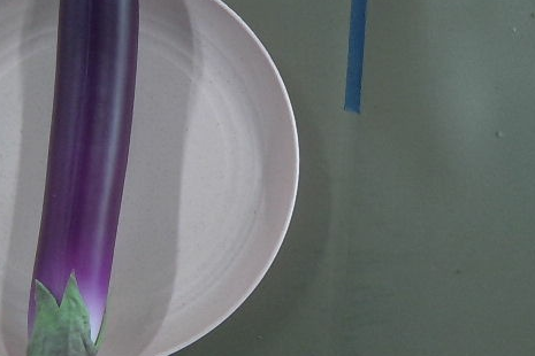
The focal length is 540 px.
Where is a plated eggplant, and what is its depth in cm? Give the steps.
Pixel: (85, 153)
Opposite edges: (47, 167), (125, 175)
Span in the image = √((125 - 47)² + (175 - 167)²) = 78 px
Actual span ≈ 3.8 cm
Distance = focal length · actual span / span in the image = 540 · 3.8 / 78 = 26.3 cm
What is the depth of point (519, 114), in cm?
35.2
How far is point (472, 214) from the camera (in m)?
0.34
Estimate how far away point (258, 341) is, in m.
0.32
